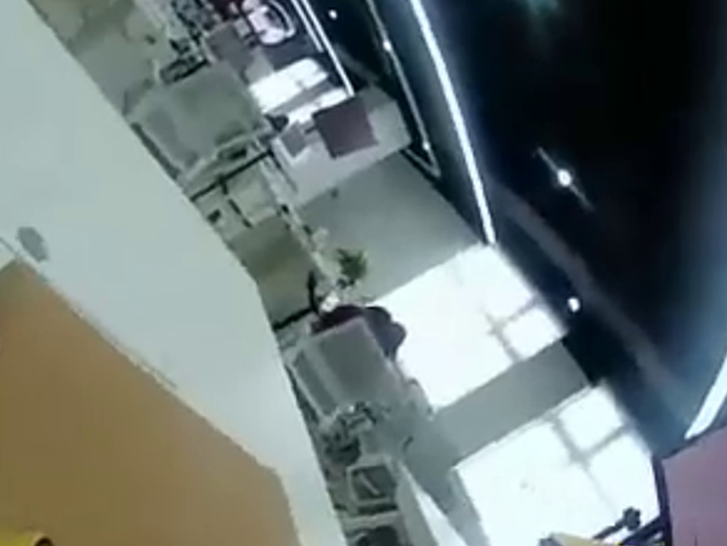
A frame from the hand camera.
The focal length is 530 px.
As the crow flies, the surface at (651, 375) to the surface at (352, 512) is 2.97 metres.
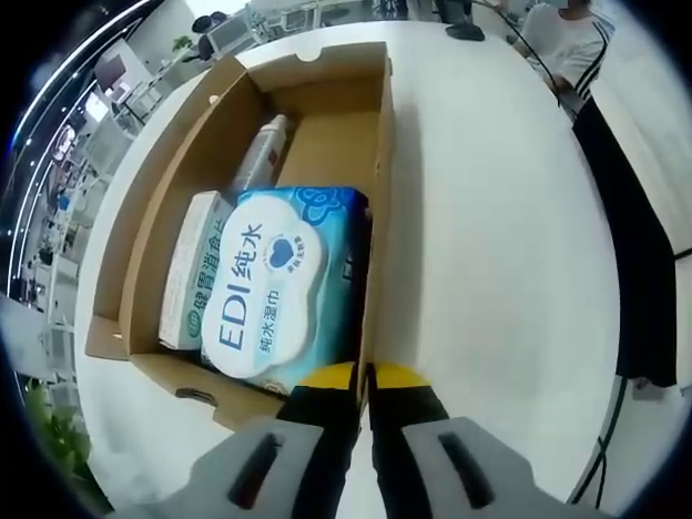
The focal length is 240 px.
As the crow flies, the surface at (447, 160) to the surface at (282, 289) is 0.18 metres.
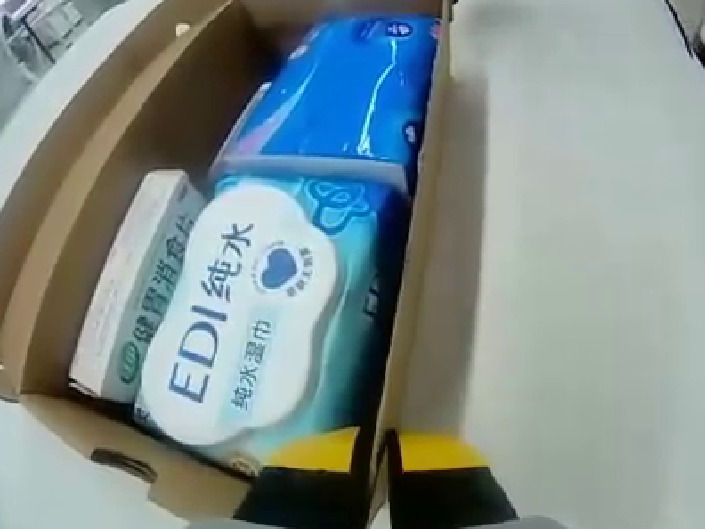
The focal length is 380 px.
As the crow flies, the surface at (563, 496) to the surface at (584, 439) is 0.03 metres.
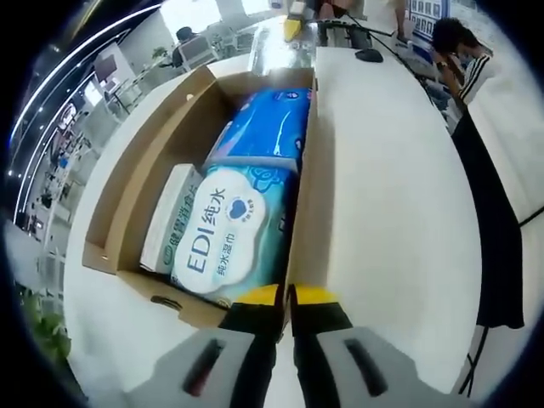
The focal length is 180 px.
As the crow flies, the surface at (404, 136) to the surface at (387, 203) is 0.14 metres.
